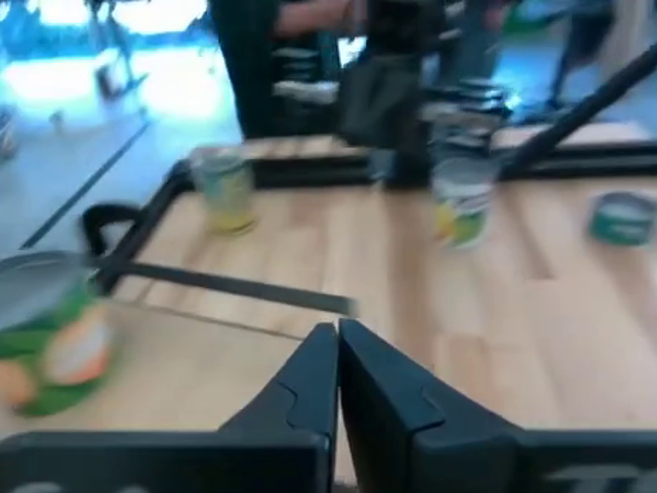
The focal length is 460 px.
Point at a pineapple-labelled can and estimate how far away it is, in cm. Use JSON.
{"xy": [464, 175], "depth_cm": 48.7}
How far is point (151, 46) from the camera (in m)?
3.63
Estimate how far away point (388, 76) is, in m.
0.34
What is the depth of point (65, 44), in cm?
382.3
